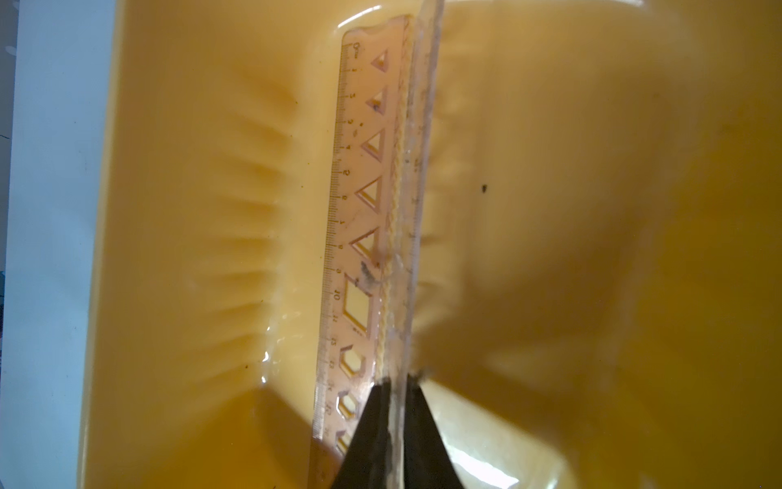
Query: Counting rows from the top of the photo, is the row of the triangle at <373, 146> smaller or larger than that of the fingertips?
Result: smaller
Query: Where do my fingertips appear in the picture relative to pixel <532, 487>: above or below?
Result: above
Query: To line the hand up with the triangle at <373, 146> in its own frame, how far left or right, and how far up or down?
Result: 8 millimetres to the left, 71 millimetres up
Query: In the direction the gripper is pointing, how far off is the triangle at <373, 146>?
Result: 49 millimetres
